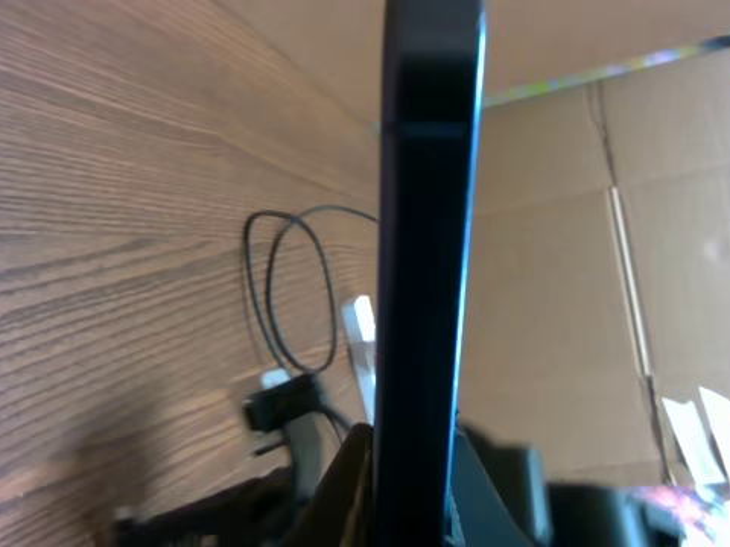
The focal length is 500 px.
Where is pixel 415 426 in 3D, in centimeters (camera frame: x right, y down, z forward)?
(0.6, 1.9, 6.0)

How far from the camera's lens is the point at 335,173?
76.9 centimetres

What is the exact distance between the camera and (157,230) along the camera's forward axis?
37.6cm

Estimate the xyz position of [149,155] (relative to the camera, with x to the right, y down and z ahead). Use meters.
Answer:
(-0.163, -0.089, 0.382)

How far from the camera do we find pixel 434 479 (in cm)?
6.2

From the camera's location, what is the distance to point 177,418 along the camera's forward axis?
1.177ft

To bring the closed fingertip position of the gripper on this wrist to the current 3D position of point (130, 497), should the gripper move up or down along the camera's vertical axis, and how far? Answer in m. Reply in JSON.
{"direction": "down", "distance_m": 0.104}

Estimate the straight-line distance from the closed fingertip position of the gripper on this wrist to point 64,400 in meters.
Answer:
0.25

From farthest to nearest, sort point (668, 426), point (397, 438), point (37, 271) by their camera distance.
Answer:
1. point (668, 426)
2. point (37, 271)
3. point (397, 438)

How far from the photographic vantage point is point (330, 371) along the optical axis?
61.7cm

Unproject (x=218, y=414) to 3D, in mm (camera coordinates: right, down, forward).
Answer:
(-117, 113, 401)

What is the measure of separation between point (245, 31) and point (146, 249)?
33.4 cm

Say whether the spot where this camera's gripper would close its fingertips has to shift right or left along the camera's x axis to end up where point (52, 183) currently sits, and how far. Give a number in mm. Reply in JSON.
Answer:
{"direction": "left", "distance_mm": 188}

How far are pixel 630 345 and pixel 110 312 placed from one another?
94.0 centimetres

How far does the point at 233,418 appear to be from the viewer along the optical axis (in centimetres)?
41.9

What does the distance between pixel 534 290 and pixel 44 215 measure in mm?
900

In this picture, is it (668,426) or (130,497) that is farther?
(668,426)

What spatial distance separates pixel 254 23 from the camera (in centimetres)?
57.1

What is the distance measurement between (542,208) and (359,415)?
0.59 meters

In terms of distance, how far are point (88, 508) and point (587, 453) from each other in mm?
966

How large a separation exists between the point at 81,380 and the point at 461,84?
30.9 centimetres

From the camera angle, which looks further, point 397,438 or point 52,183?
point 52,183

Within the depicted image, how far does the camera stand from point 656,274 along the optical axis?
0.93m

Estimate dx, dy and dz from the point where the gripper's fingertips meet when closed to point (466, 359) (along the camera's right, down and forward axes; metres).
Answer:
(0.218, 0.153, 0.972)

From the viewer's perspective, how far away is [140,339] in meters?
0.34

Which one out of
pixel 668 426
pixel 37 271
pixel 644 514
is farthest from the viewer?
pixel 668 426

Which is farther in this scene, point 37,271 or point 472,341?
point 472,341
